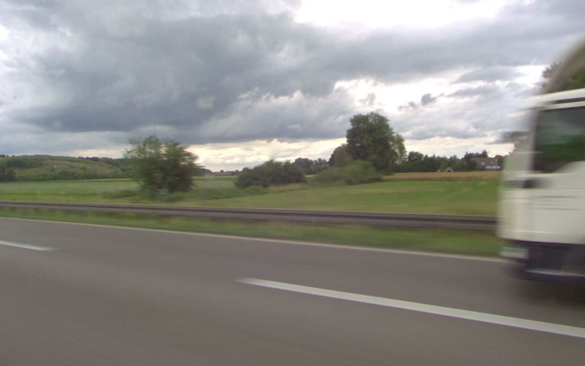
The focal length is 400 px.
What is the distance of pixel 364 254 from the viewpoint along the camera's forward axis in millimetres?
8331

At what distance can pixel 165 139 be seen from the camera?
53709 millimetres

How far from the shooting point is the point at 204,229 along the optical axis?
43.0ft

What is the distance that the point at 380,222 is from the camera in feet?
31.2

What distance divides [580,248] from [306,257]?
4.73 m

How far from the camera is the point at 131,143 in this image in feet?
170

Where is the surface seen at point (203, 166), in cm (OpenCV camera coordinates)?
(-1165, -204, 5197)

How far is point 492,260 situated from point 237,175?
199ft

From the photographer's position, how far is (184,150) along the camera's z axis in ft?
168

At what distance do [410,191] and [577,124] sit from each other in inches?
1660

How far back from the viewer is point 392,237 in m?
9.95

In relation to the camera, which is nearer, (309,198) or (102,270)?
(102,270)

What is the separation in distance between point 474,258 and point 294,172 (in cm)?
6188

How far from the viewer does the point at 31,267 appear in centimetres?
744

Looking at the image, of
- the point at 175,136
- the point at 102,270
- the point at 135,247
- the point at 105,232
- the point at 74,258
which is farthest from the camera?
the point at 175,136

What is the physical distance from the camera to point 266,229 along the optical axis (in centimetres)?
1197

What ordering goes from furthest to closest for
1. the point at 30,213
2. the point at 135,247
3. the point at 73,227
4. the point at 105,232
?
the point at 30,213 → the point at 73,227 → the point at 105,232 → the point at 135,247

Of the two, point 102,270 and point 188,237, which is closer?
point 102,270

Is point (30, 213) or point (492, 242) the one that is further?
point (30, 213)

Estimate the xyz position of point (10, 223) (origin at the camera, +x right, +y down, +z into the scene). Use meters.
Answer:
(-11.28, 1.55, 16.12)

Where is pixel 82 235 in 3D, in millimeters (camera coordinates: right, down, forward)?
(-6308, 1509, 12089)

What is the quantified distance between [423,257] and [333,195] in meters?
31.1

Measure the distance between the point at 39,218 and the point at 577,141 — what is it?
19822 mm
